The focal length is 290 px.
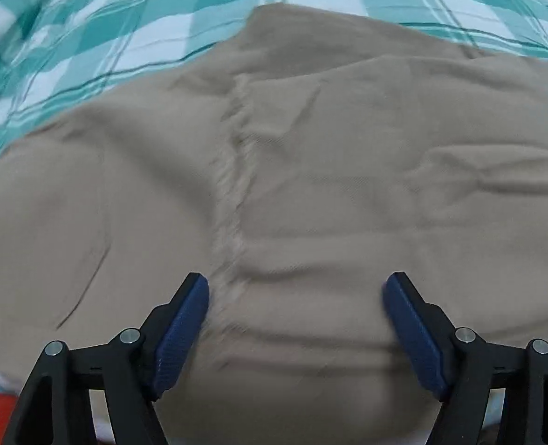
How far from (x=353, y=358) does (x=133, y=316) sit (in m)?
0.100

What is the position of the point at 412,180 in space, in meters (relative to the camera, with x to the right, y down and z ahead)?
(0.068, -0.020, 0.128)

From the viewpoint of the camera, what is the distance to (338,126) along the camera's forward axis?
0.469 feet

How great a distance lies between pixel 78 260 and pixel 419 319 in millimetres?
168

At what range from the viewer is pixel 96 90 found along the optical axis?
0.703 ft

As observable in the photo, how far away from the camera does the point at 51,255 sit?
0.449 ft

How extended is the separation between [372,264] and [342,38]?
146 mm

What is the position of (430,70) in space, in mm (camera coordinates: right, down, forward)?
(95, -92, 139)

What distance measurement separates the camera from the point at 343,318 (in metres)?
0.108

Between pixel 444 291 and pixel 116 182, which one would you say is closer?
pixel 444 291

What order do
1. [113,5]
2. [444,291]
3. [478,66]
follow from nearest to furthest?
[444,291] → [478,66] → [113,5]

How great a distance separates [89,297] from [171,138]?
10.3 cm

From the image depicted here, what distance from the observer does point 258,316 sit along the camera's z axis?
0.375 feet

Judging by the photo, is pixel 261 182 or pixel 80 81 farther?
pixel 80 81

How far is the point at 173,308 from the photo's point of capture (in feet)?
0.296

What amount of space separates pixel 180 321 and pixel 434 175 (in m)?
0.131

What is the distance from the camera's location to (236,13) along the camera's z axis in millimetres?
221

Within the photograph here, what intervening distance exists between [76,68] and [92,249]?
0.249 metres

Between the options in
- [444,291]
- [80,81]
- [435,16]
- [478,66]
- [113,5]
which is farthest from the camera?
[113,5]

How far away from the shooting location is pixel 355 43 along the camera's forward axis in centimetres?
15.7

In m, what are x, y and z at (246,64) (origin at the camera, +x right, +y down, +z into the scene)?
(-0.020, -0.104, 0.170)

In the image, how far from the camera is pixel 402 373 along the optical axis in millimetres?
94

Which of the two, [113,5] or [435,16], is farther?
[113,5]
